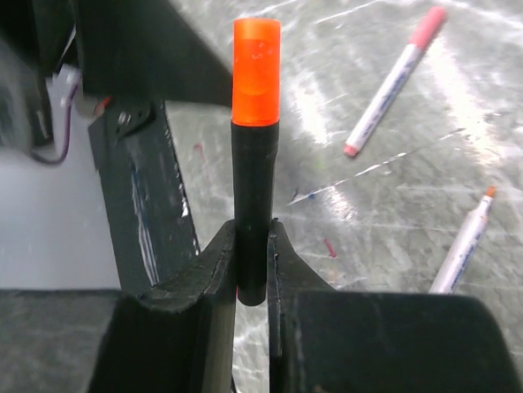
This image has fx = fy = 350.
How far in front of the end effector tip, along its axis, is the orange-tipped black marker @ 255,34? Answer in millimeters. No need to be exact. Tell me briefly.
19 millimetres or so.

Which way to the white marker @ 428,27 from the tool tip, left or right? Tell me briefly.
Looks like right.

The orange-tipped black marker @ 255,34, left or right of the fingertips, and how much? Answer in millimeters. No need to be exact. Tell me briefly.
Just about 2 millimetres right.

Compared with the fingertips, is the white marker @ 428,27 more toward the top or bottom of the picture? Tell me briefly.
The white marker @ 428,27 is nearer the top of the picture than the fingertips.

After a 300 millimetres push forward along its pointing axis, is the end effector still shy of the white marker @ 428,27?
no

